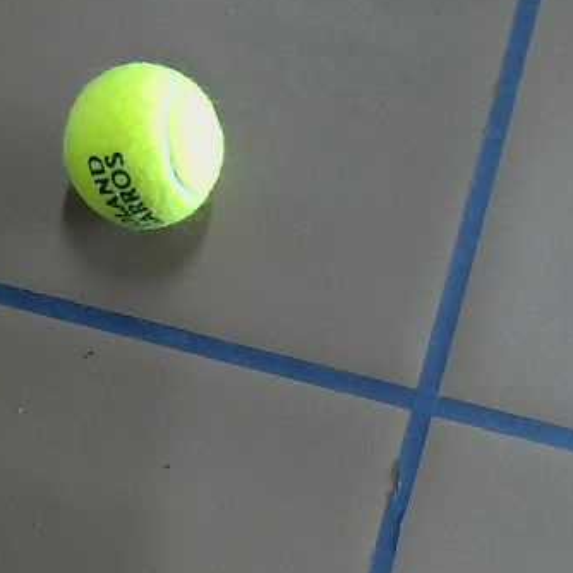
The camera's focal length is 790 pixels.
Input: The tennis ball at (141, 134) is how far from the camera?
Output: The depth of the tennis ball at (141, 134) is 31.1 cm.
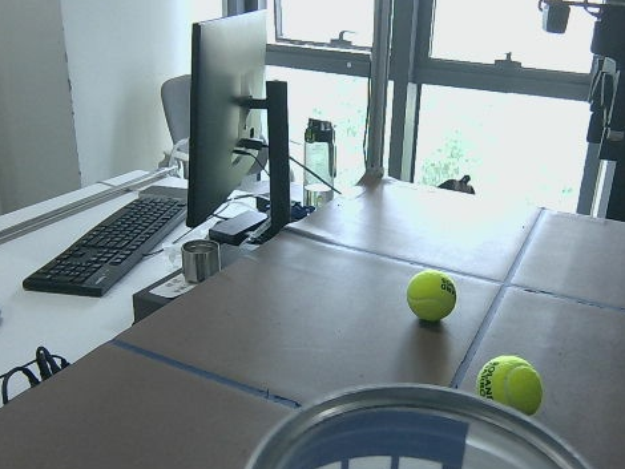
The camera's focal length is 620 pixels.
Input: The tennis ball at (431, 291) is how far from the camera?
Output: The depth of the tennis ball at (431, 291) is 80.2 cm.
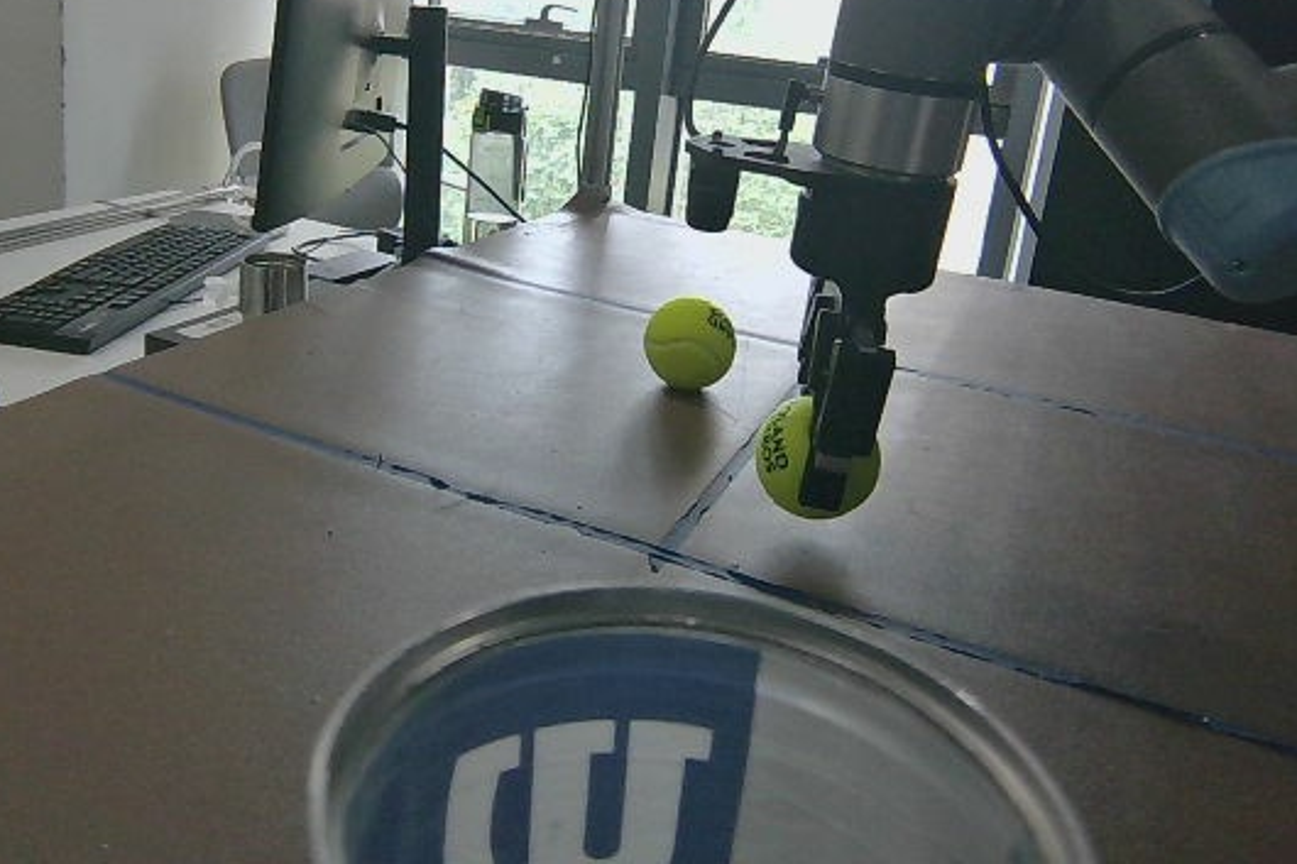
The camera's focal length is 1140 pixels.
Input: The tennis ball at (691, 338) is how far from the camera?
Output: The depth of the tennis ball at (691, 338) is 80.2 cm.
